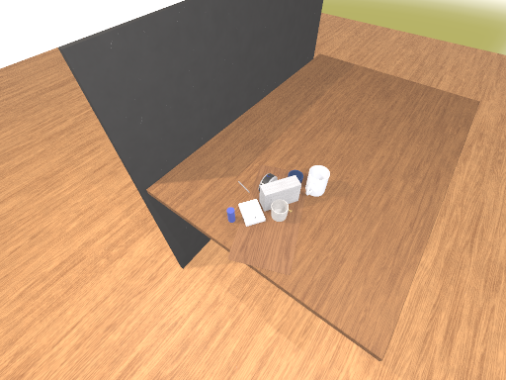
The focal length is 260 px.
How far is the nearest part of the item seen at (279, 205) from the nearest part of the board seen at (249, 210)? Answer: About 1.0 inches.
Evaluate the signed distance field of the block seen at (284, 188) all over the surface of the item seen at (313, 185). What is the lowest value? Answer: About 0.9 inches.
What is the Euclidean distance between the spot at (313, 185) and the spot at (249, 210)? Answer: About 10.2 inches.
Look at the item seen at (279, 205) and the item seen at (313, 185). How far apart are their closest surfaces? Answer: About 3.7 inches.
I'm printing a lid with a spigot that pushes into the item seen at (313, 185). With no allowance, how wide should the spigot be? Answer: About 2.9 inches.
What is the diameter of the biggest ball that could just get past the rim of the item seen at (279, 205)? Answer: About 2.3 inches.
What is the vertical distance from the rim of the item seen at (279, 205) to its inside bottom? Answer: About 2.1 inches.
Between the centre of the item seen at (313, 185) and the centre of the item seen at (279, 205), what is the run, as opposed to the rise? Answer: About 7.8 inches.
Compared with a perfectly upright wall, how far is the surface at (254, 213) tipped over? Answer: About 87 deg.
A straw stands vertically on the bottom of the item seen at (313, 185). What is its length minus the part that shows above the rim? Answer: About 3.5 inches.
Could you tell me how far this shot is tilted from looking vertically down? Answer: About 39 deg.
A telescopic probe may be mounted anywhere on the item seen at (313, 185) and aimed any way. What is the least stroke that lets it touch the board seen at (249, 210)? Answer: About 7.1 inches.
